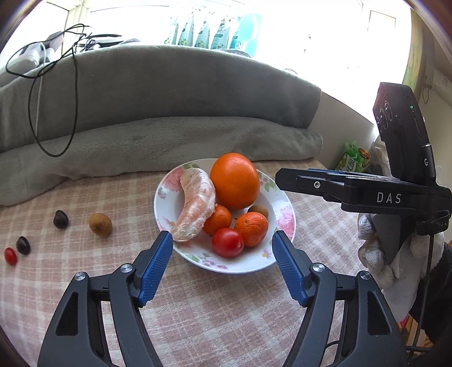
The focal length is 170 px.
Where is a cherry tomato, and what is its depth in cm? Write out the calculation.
Location: (227, 242)
Edges: (211, 244), (244, 241)
Apparent size = √((244 - 211)² + (244 - 241)²) = 33 px
Physical size ≈ 3.2 cm
Depth = focal length · physical size / apparent size = 170 · 3.2 / 33 = 16.5 cm
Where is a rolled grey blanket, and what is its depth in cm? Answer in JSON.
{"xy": [158, 141], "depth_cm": 24.6}
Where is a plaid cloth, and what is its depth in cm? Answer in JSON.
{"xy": [215, 310], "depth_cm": 14.0}
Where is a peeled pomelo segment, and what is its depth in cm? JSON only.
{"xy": [195, 205], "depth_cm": 16.5}
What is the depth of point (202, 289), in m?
0.157
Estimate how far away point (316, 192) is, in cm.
11.3
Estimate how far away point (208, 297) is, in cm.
15.2
